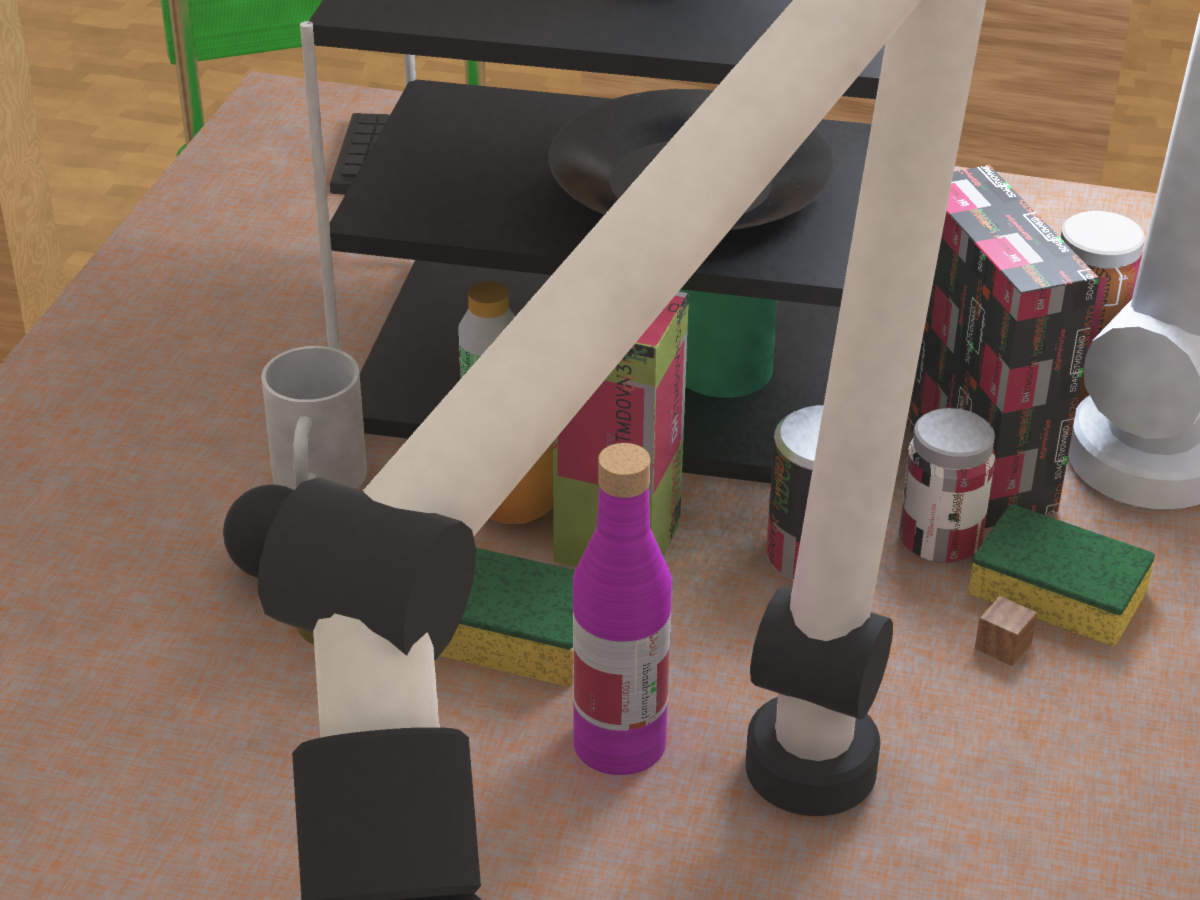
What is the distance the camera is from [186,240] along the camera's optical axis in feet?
6.078

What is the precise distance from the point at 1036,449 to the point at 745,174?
59.8 cm

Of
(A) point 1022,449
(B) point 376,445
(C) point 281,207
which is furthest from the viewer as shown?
(C) point 281,207

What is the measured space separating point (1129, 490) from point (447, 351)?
539 mm

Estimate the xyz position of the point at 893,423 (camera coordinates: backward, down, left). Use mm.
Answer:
(-1206, -15, -167)

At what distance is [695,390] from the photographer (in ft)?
5.420

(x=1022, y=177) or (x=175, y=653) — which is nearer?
(x=175, y=653)

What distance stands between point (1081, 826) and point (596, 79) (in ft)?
7.815

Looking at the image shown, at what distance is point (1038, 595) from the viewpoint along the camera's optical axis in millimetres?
1454

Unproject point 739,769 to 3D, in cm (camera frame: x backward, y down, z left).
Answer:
(-135.4, 20.4, -8.9)

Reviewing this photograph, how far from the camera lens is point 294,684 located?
141.3cm

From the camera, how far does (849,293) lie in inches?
46.69

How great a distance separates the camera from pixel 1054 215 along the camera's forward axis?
1.895 metres

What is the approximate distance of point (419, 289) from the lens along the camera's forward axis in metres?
1.765

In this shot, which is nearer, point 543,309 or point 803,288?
point 543,309

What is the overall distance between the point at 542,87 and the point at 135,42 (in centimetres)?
79.1

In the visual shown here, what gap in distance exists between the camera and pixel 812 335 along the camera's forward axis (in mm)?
1715
